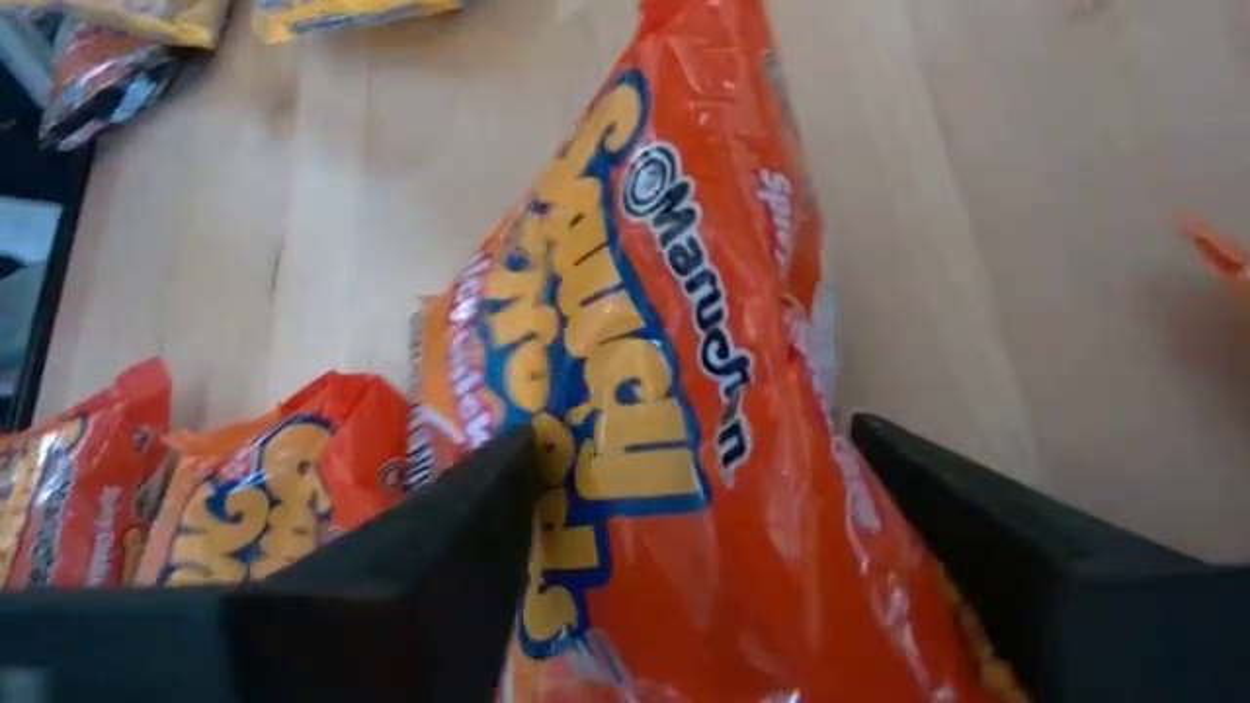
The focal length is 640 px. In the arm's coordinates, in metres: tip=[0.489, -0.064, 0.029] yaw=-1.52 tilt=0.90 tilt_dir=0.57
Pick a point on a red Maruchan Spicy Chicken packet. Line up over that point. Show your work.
Red Maruchan Spicy Chicken packet: pixel (81, 465)
Spot straight below the gripper: (688, 461)
Gap right in the image ≈ -0.231 m
Gap up in the image ≈ 0.023 m
Image right, in the arm's axes = (cos(yaw), sin(yaw)) = (cos(-1.52), sin(-1.52)) = (0.051, -0.999)
Image up, in the arm's axes = (-sin(yaw), cos(yaw)) = (0.999, 0.051)
Move = gap right · image right + gap up · image up = -0.231 · (0.051, -0.999) + 0.023 · (0.999, 0.051) = (0.011, 0.232) m
Target = tip + move = (0.489, -0.064) + (0.011, 0.232) = (0.500, 0.168) m
Length of the move = √(0.011² + 0.232²) = 0.232 m
Lined up already (within 0.02 m)? 0.232 ≥ 0.02, so no
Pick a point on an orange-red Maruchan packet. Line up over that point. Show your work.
Orange-red Maruchan packet: pixel (293, 475)
Spot straight below the gripper: (688, 461)
Gap right in the image ≈ -0.109 m
Gap up in the image ≈ 0.008 m (measured in the arm's xy plane; from this camera angle, the point appears below the landing spot)
Image right, in the arm's axes = (cos(yaw), sin(yaw)) = (cos(-1.52), sin(-1.52)) = (0.051, -0.999)
Image up, in the arm's axes = (-sin(yaw), cos(yaw)) = (0.999, 0.051)
Move = gap right · image right + gap up · image up = -0.109 · (0.051, -0.999) + 0.008 · (0.999, 0.051) = (0.002, 0.109) m
Target = tip + move = (0.489, -0.064) + (0.002, 0.109) = (0.491, 0.045) m
Length of the move = √(0.002² + 0.109²) = 0.109 m
Lined up already (within 0.02 m)? 0.109 ≥ 0.02, so no
